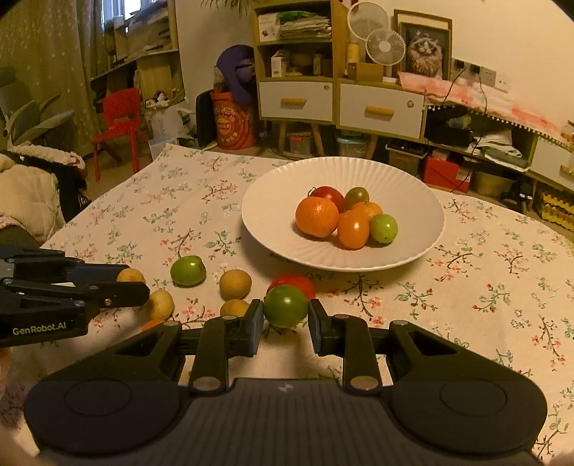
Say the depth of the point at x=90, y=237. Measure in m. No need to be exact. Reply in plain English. The point at x=90, y=237 sits 0.31 meters from the camera.
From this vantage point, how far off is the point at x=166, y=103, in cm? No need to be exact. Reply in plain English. Relative to the camera, the point at x=166, y=103 sits at a depth of 137 centimeters.
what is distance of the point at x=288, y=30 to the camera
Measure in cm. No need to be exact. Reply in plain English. From the viewpoint of this photo, the point at x=288, y=30 is 89 centimeters away.
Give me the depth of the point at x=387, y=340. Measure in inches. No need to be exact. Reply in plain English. From the viewpoint of this photo, the point at x=387, y=340 is 4 inches away.
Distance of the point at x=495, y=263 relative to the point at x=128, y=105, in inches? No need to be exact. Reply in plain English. The segment joining the point at x=128, y=105 and the point at x=495, y=263 has a length of 75 inches.
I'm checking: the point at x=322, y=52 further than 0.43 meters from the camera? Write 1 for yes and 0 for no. 1
